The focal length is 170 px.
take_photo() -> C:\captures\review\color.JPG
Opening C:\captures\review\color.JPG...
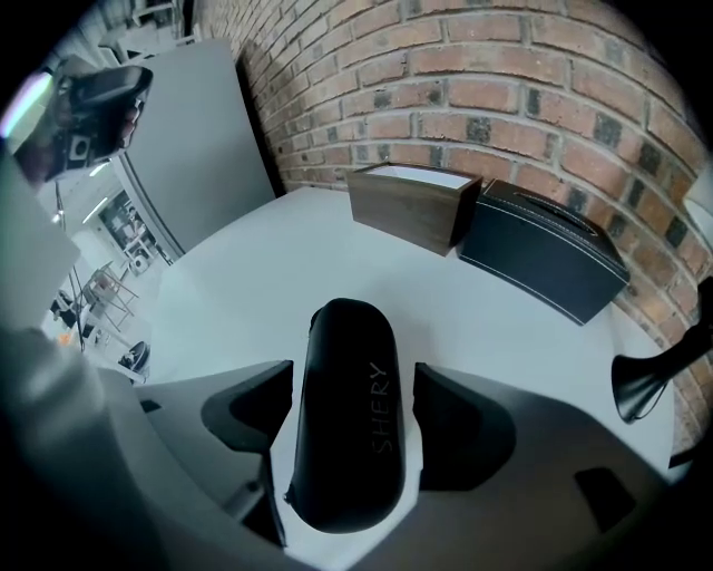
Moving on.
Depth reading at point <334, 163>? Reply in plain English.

Point <334, 163> sits 44.2 centimetres from the camera.

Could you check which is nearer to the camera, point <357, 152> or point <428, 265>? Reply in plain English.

Point <357, 152> and point <428, 265> differ in depth, and the closer of them is point <428, 265>.

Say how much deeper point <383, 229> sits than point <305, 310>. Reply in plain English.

The difference in camera distance, point <383, 229> minus point <305, 310>, is 8.7 centimetres.

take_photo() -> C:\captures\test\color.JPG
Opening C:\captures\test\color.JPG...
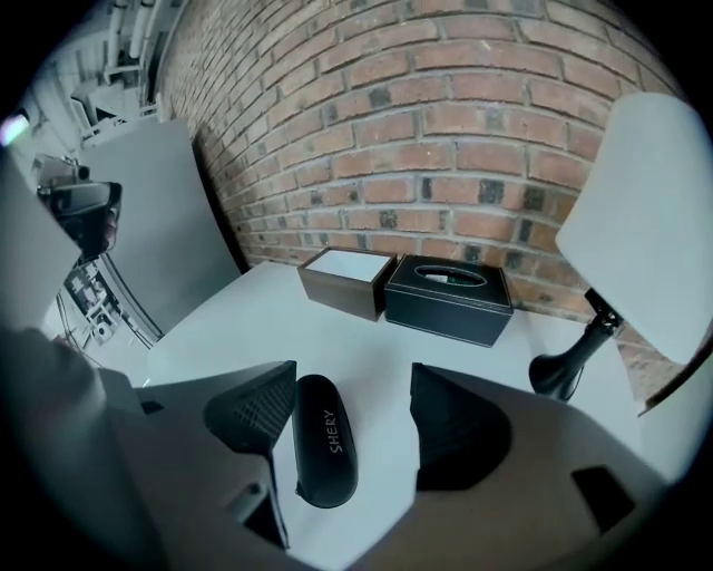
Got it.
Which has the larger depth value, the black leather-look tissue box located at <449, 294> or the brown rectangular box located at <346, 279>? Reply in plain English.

Between the black leather-look tissue box located at <449, 294> and the brown rectangular box located at <346, 279>, the one lying at greater depth is the brown rectangular box.

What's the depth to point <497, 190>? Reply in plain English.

From where the picture was taken, point <497, 190> is about 20.9 centimetres away.

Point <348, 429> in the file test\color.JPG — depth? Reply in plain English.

The camera's distance to point <348, 429> in the file test\color.JPG comes out to 16.4 centimetres.

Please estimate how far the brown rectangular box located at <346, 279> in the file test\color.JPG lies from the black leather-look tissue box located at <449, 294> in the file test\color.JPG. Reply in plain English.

The direct distance between the brown rectangular box located at <346, 279> in the file test\color.JPG and the black leather-look tissue box located at <449, 294> in the file test\color.JPG works out to 17.8 centimetres.

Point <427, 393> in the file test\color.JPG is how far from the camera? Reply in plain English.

Looking through the camera, point <427, 393> in the file test\color.JPG is about 7.2 centimetres away.

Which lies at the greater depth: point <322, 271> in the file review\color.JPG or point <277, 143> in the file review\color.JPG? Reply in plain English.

Between point <322, 271> in the file review\color.JPG and point <277, 143> in the file review\color.JPG, the greater distance from the camera belongs to point <277, 143> in the file review\color.JPG.

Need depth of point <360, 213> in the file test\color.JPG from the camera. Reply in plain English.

Point <360, 213> in the file test\color.JPG appears at a camera distance of 36.9 centimetres.

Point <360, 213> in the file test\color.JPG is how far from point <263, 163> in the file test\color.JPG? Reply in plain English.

Straight-line distance, point <263, 163> in the file test\color.JPG to point <360, 213> in the file test\color.JPG: 35.8 centimetres.

